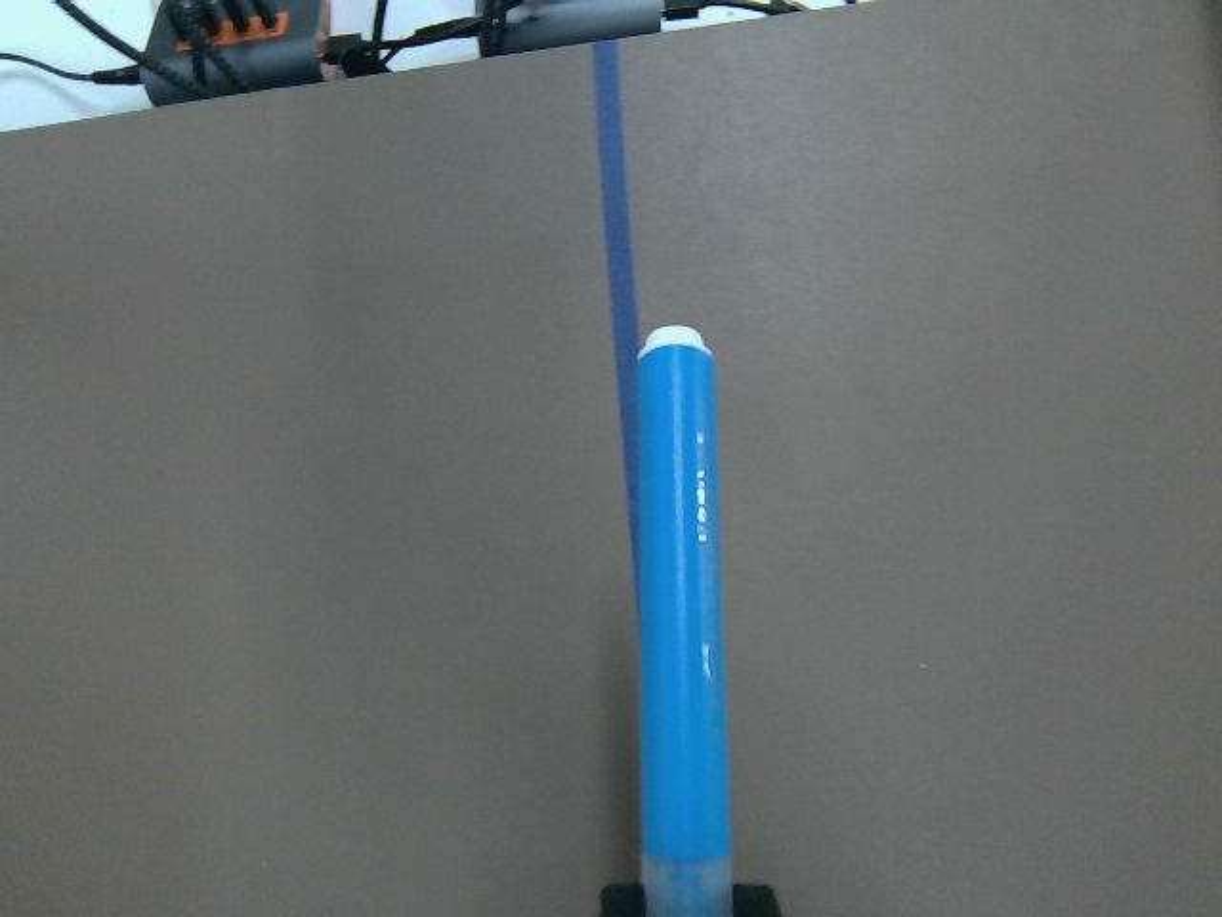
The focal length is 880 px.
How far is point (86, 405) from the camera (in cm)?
38.7
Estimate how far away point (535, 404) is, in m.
0.37
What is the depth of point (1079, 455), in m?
0.35
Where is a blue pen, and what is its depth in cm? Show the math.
Position in the image: (684, 768)
Opposite edges: (641, 622), (721, 621)
Size in the image = √((721 − 641)² + (622 − 621)²) = 80 px
Physical size ≈ 1.4 cm
Distance from the camera = focal length × physical size ÷ size in the image = 880 × 1.4 ÷ 80 = 15.4 cm
